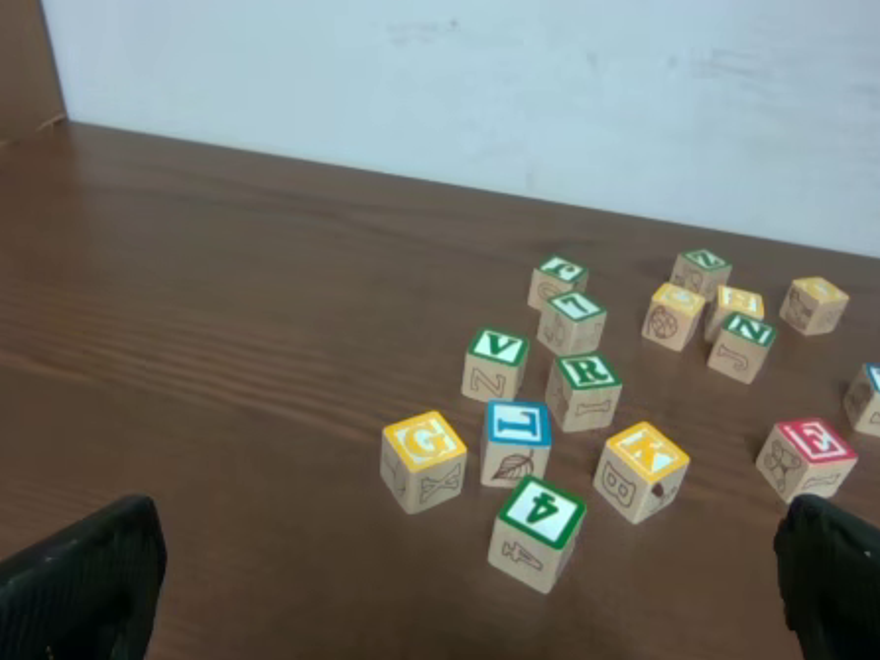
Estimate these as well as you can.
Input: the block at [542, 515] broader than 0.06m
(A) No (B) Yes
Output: A
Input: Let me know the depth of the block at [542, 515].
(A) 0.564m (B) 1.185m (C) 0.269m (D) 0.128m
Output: C
